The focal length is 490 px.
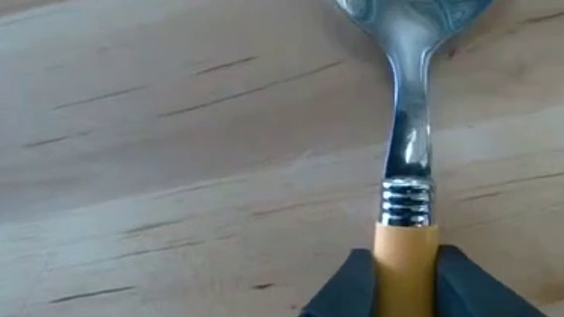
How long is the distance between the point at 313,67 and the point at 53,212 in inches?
2.54

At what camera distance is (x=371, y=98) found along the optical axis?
0.338ft

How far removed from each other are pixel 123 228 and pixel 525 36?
0.313ft

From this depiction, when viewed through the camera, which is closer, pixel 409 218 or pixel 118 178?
pixel 409 218

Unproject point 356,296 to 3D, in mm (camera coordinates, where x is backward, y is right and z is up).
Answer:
(-78, 12, -23)

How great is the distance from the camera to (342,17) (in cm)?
10.3

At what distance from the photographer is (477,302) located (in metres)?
0.073

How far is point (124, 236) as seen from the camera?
0.112 m

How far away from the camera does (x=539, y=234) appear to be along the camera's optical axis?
100mm

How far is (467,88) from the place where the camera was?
0.100m

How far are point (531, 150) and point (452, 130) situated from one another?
1.8 cm

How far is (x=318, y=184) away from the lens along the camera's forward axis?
106 mm

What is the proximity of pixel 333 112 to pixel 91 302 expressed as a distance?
68 mm

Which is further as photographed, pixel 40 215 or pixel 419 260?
pixel 40 215

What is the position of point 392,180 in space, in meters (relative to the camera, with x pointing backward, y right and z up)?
(-0.094, 0.022, -0.004)

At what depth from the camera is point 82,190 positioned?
113 millimetres

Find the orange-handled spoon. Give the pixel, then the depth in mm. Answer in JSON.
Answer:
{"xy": [410, 92], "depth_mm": 95}
